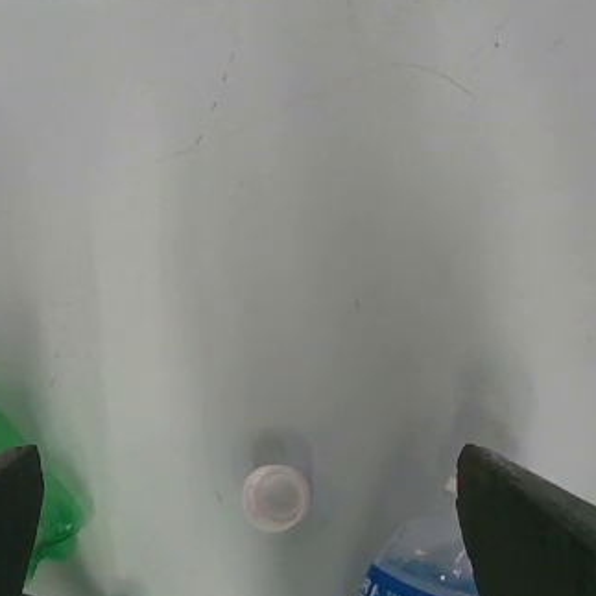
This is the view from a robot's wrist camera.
Prompt: Can you tell whether the white cap seen at 274,488 is broader than 6 centimeters?
1) Yes 2) No
Response: 2)

Prompt: Compute the depth of the white cap seen at 274,488 in camera coordinates.
1) 34 centimeters 2) 74 centimeters 3) 158 centimeters
Response: 1)

